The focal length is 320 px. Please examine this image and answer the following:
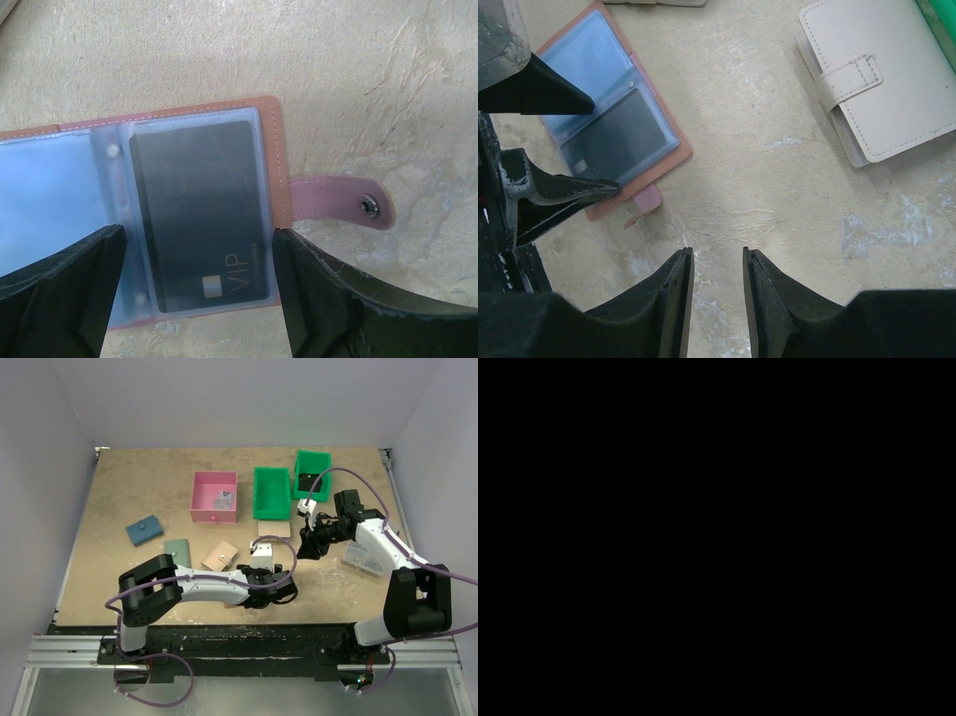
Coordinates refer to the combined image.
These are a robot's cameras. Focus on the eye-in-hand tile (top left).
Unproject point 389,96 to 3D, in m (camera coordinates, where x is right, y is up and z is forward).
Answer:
(0.074, 0.040, 0.164)

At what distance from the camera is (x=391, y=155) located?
0.555 ft

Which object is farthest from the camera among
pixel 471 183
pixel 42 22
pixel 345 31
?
pixel 471 183

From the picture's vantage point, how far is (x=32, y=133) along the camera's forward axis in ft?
0.458

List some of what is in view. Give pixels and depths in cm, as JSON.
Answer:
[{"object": "black card", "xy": [199, 210], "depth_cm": 15.5}, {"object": "snap strap", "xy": [342, 202], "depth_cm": 16.9}]

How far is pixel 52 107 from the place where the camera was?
14.1 centimetres

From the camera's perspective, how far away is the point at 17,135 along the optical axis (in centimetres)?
13.8

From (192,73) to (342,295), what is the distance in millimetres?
114

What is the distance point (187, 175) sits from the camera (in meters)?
0.152

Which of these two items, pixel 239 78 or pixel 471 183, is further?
pixel 471 183

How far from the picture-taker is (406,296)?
0.076m

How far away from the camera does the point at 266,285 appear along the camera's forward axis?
16.6 centimetres

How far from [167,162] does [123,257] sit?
0.158 feet

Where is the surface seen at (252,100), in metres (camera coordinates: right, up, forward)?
(0.006, 0.037, 0.154)

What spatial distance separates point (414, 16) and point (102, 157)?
0.161m

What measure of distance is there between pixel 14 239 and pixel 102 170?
0.053 m

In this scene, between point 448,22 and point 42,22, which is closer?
point 42,22

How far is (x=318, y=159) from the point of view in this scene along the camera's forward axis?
164mm
